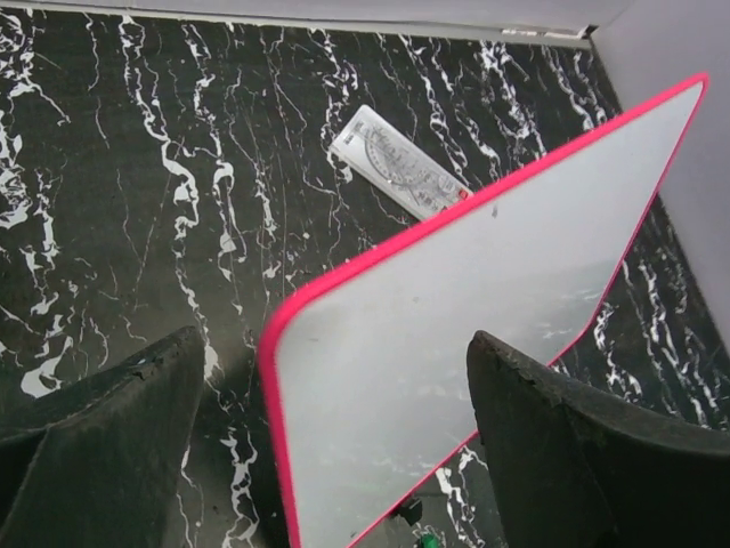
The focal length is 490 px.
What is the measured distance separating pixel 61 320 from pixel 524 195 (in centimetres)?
35.0

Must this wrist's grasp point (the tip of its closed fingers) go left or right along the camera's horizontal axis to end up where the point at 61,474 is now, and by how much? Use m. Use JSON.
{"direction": "left", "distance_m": 0.035}

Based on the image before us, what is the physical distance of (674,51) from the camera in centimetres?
76.6

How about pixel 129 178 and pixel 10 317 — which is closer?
pixel 10 317

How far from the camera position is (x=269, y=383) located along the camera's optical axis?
19.8 cm

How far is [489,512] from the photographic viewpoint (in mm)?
489

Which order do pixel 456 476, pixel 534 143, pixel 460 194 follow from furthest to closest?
pixel 534 143
pixel 460 194
pixel 456 476

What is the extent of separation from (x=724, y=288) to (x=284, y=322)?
80.0 centimetres

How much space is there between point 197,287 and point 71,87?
0.714 ft

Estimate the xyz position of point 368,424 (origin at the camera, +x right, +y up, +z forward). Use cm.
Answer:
(0.2, -8.7, 28.5)

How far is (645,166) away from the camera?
0.40 m

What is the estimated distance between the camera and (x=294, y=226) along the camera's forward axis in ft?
1.61

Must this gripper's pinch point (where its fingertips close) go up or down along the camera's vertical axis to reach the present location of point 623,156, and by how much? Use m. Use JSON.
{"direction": "up", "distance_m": 0.100}

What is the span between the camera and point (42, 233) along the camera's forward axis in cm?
38.7

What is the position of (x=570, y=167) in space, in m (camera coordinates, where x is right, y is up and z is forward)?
(0.119, 0.062, 0.292)

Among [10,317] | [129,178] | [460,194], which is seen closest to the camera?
[10,317]

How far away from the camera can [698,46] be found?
2.419 ft

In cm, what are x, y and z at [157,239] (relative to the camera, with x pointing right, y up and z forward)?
(-18.3, 3.1, 42.7)

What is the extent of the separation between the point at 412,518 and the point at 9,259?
1.288 ft

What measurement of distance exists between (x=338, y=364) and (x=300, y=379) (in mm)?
22

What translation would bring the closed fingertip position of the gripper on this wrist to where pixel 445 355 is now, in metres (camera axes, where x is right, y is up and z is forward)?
(0.060, -0.032, 0.162)

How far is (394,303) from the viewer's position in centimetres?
23.1

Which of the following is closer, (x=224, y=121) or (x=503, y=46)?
(x=224, y=121)

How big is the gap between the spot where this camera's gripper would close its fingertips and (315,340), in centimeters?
5.5

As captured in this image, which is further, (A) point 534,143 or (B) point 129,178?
(A) point 534,143

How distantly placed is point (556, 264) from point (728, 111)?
55.5cm

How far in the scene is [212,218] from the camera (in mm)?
455
